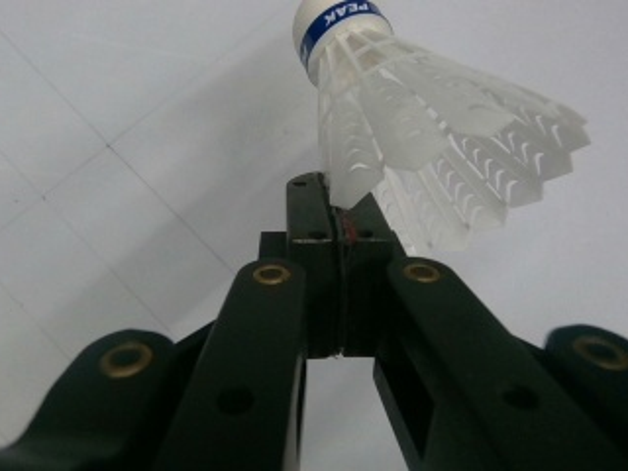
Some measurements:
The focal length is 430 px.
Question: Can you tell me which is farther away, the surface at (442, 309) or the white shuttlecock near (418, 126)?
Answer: white shuttlecock near (418, 126)

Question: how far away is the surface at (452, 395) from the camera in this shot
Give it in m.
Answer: 0.06

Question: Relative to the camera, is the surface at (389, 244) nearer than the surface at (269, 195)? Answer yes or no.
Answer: Yes.

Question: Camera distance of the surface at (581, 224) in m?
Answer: 0.19

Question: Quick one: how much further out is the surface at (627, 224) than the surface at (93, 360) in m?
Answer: 0.13

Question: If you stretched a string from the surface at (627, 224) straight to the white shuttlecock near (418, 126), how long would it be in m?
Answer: 0.15

